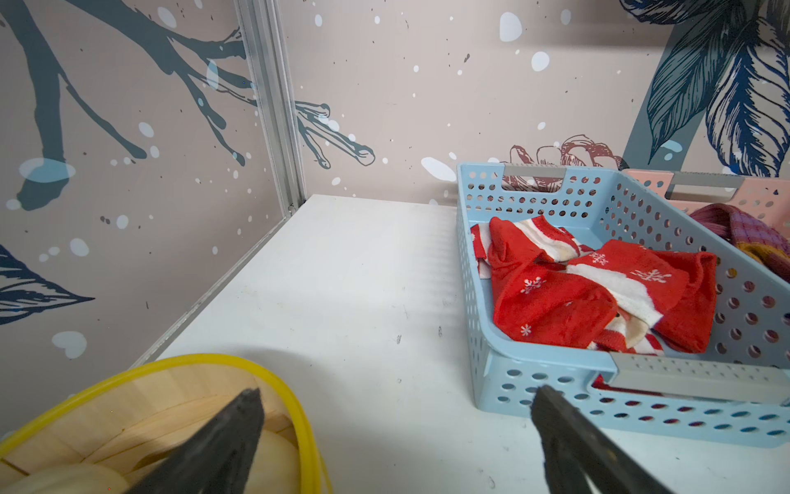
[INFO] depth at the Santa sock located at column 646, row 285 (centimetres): 22.5
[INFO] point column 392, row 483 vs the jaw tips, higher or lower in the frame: lower
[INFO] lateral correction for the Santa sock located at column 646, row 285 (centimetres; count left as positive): -20.5
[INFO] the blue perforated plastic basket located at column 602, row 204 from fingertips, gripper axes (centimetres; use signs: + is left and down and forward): (-28.5, 4.1, 29.6)
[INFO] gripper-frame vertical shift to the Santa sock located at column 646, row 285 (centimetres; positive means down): 4.3
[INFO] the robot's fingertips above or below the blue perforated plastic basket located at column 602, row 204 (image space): below
